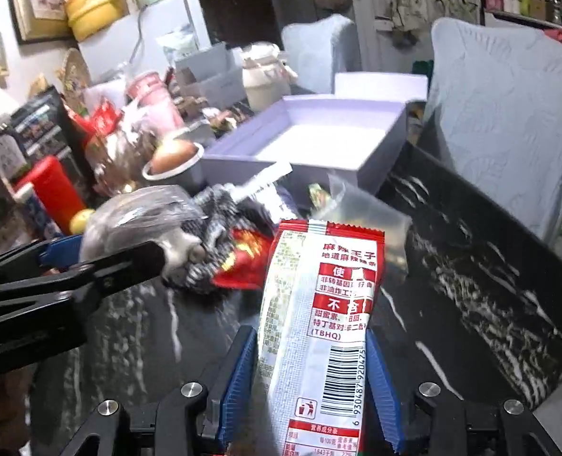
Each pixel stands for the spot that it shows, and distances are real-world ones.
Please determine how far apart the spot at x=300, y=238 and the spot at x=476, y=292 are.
Roughly 16.4 cm.
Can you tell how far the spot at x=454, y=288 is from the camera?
20.4 cm from the camera.
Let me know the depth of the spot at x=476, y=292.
Roughly 19.4 cm.
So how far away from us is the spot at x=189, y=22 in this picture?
I'd say 90.1 cm.
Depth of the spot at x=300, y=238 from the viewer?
13.9 cm from the camera.
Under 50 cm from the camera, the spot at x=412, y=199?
yes
